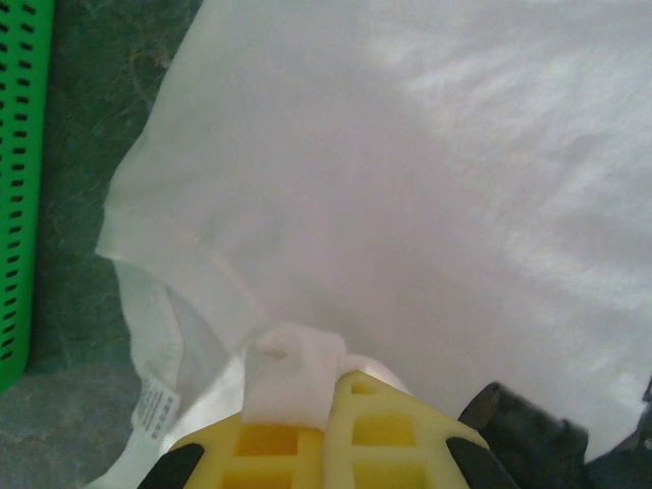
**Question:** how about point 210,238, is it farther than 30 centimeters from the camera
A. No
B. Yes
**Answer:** A.

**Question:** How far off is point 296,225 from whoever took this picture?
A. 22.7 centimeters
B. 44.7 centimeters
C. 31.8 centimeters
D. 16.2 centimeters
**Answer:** D.

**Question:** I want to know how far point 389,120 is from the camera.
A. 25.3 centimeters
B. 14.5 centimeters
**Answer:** B.

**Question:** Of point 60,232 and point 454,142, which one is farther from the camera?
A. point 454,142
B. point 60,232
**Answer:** B.

